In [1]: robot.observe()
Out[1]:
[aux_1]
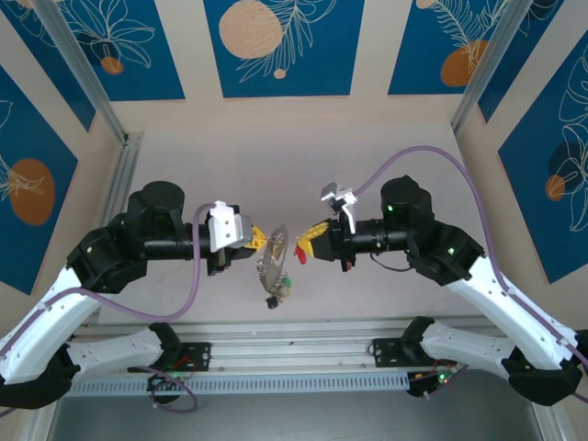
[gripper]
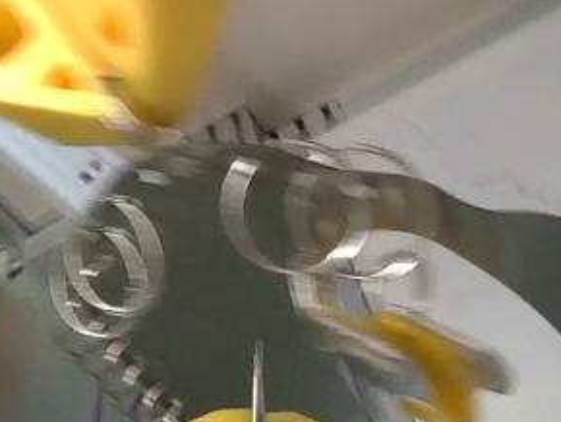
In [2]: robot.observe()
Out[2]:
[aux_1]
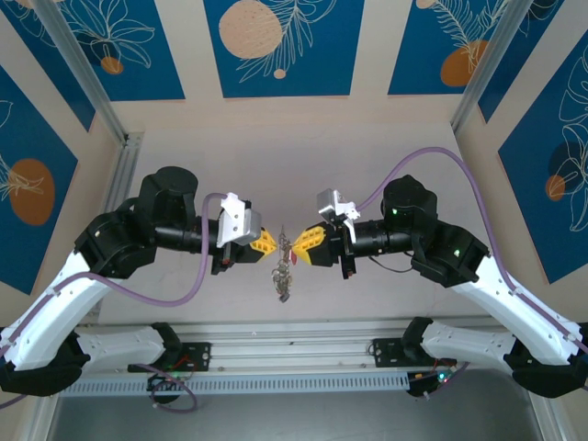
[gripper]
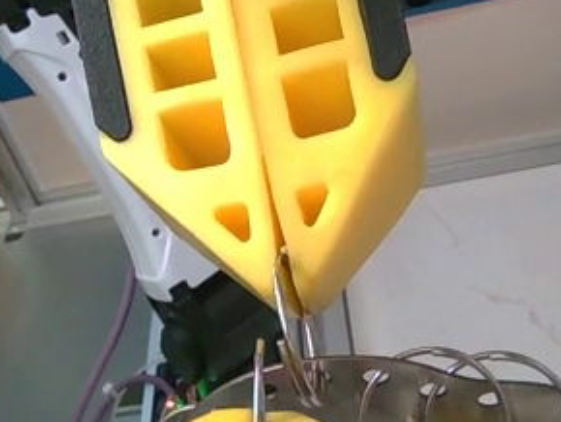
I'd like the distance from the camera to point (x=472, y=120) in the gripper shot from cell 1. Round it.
about 65 centimeters
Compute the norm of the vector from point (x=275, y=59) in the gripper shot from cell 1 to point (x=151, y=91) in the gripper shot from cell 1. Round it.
about 68 centimeters
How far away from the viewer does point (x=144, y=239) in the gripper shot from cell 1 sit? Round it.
about 13 centimeters
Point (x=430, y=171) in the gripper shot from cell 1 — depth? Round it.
about 64 centimeters
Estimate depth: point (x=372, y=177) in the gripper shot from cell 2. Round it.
about 11 centimeters
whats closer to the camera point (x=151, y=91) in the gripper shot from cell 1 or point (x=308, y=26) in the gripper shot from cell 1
point (x=151, y=91) in the gripper shot from cell 1
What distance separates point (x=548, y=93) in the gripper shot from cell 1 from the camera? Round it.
about 63 centimeters
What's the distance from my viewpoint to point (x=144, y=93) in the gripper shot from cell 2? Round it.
about 12 centimeters
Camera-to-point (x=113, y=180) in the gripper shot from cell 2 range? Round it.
about 45 centimeters
